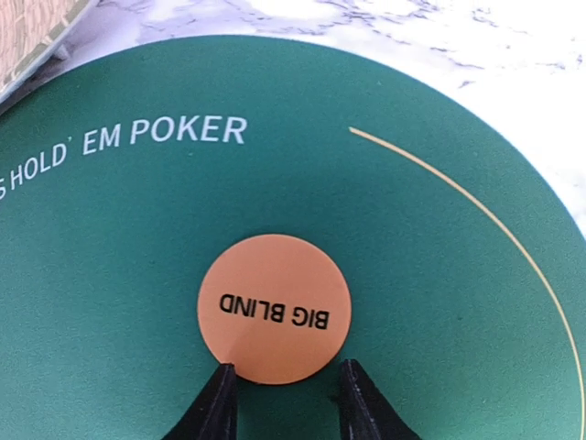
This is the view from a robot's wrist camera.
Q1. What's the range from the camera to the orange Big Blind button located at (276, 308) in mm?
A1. 97 millimeters.

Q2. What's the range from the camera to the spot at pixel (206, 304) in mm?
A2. 98 millimeters.

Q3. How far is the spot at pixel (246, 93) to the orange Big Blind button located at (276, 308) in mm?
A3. 80 millimeters.

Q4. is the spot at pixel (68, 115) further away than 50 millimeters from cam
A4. Yes.

